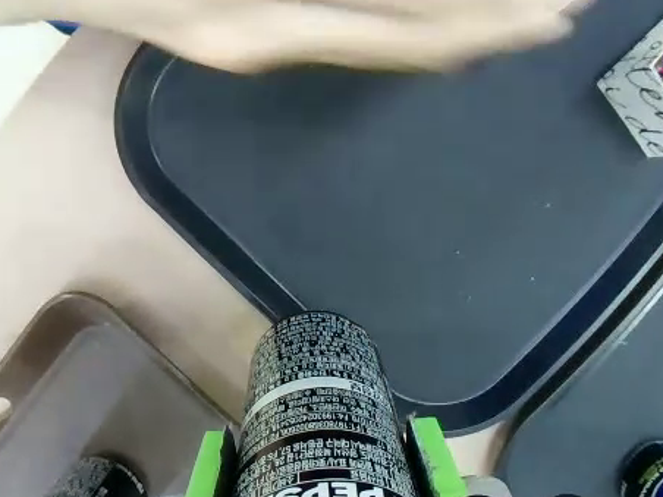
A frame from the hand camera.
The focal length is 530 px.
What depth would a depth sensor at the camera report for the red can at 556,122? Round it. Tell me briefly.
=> I don't see a red can.
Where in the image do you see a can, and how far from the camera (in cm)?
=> 323,446, 11 centimetres
